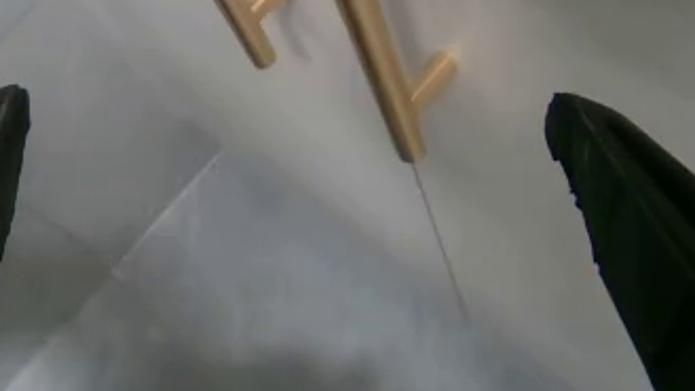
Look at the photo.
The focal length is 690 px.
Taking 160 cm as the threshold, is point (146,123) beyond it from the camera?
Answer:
nope
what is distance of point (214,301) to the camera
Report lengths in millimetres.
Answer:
around 853 mm
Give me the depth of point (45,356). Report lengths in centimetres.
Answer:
around 87.1 cm
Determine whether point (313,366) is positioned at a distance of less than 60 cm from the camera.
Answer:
nope
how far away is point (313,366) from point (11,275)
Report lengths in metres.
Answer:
around 0.368 m
